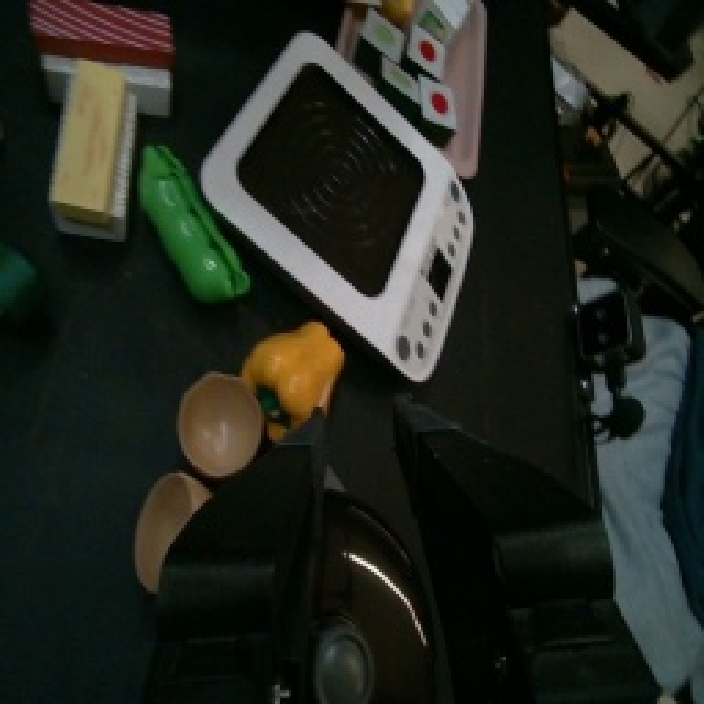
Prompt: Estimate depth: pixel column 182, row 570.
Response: Around 7.0 cm.

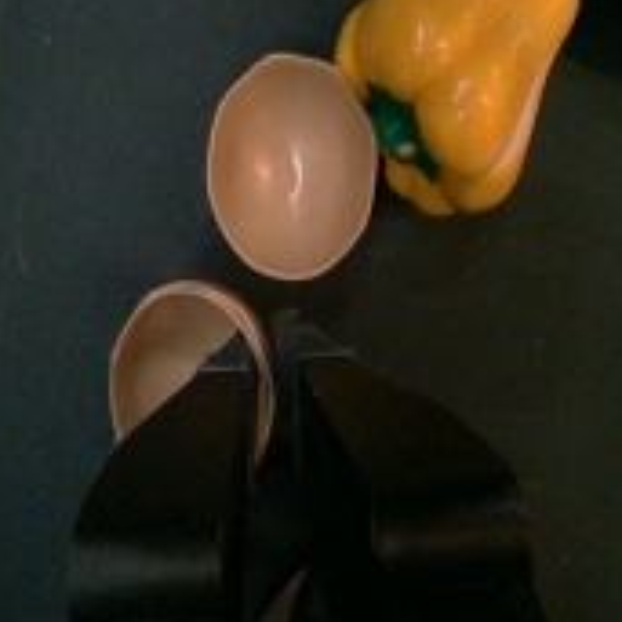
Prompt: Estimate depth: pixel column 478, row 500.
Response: Around 7.6 cm.

